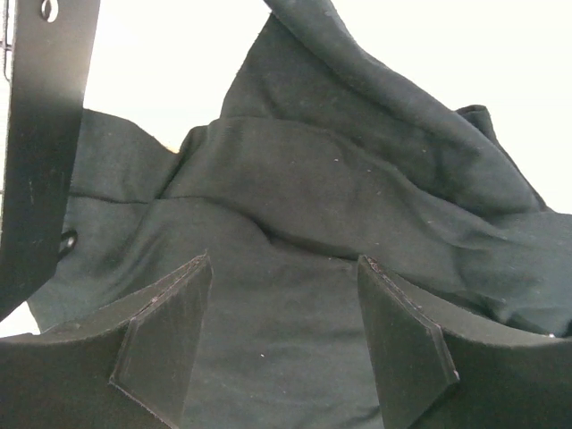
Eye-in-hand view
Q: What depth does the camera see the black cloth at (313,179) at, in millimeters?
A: In this image, the depth of the black cloth at (313,179) is roughly 190 mm.
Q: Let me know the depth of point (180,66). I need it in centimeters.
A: The distance between the lens and point (180,66) is 17.8 cm.
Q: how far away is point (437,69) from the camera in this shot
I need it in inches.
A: The range from the camera to point (437,69) is 6.9 in.
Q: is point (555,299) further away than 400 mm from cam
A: No
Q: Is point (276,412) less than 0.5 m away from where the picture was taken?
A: Yes
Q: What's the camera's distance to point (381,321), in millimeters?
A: From the viewpoint of this photo, point (381,321) is 115 mm away.
